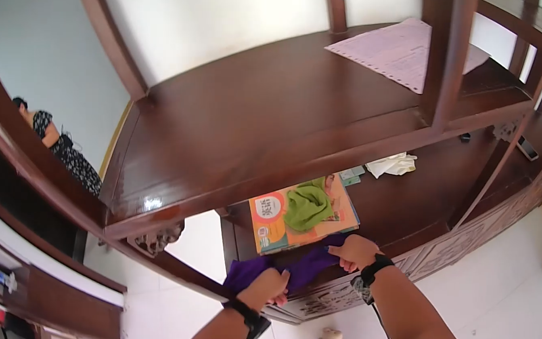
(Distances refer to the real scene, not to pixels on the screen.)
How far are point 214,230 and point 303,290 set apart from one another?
0.309 metres

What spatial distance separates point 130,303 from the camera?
1.535m

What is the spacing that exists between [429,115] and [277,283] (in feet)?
1.432

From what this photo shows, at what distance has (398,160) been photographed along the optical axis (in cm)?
63.5

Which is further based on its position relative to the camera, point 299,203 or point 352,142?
point 299,203

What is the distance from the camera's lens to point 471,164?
2.137 ft

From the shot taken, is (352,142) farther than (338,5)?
No

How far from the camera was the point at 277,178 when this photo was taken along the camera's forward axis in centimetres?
21.6

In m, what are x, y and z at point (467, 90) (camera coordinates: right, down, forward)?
(0.237, -0.102, 0.223)

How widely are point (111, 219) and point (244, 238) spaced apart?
1.514 feet

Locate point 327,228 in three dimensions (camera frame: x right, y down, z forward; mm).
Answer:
(138, 145, 588)

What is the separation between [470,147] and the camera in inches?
25.57

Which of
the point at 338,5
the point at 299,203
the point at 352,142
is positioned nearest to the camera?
the point at 352,142

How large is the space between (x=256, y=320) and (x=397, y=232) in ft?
1.667

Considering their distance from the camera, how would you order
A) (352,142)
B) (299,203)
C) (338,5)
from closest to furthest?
1. (352,142)
2. (338,5)
3. (299,203)

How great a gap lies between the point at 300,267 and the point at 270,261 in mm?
77

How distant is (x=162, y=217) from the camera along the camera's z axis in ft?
0.741

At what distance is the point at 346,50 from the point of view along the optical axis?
0.323 meters

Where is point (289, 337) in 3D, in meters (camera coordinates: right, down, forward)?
(0.078, 0.955, 1.181)

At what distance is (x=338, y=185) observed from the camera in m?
0.655

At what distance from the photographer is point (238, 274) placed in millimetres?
557

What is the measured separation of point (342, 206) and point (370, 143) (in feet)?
1.413
